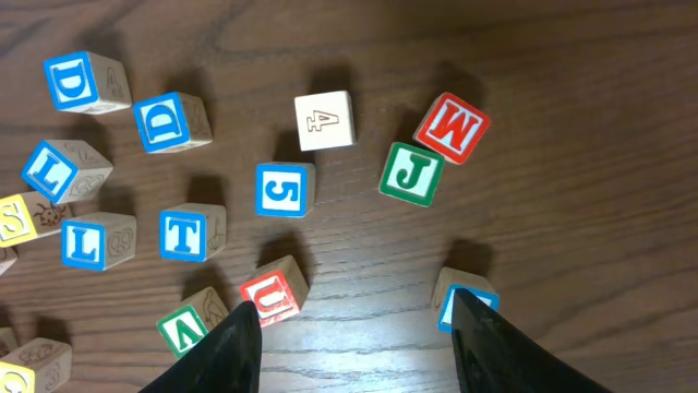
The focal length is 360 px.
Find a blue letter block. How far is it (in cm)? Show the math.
Location: (285, 195)
Edge pixels: (285, 163), (285, 216)
Size in pixels = 216 - 163 = 53 px
Actual size ~ 3.1 cm
Distance = focal length * actual size / size in pixels = 360 * 3.1 / 53 = 21.1 cm
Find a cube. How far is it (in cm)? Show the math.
Location: (85, 76)
Edge pixels: (80, 52), (95, 114)
Size in pixels = sqrt((95 - 80)**2 + (114 - 52)**2) = 64 px
Actual size ~ 3.8 cm
Distance = focal length * actual size / size in pixels = 360 * 3.8 / 64 = 21.4 cm
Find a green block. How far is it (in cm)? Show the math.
Location: (412, 170)
Edge pixels: (386, 165), (438, 183)
Size in pixels = sqrt((438 - 386)**2 + (183 - 165)**2) = 55 px
Actual size ~ 3.0 cm
Distance = focal length * actual size / size in pixels = 360 * 3.0 / 55 = 19.6 cm
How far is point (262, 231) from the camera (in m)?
0.24
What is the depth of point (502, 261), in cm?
23.0
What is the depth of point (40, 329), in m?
0.27
